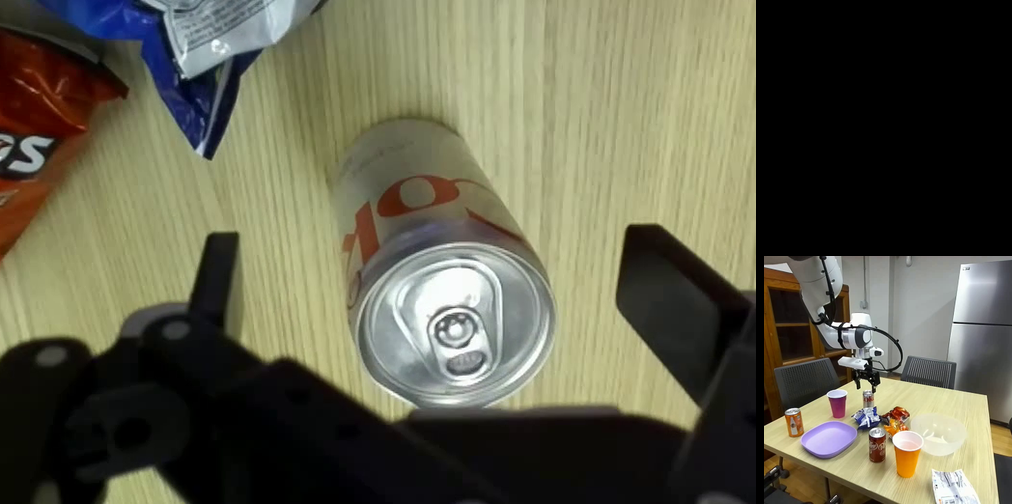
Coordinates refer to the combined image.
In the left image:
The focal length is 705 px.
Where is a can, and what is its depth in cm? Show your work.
Location: (418, 196)
Edges: (346, 274), (535, 252)
Span in pixels = √((535 - 346)² + (274 - 252)²) = 190 px
Actual span ≈ 5.2 cm
Depth = focal length × actual span / span in pixels = 705 × 5.2 / 190 = 19.3 cm
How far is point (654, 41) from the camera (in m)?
0.264
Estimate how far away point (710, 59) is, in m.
0.267
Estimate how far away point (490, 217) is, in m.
0.194
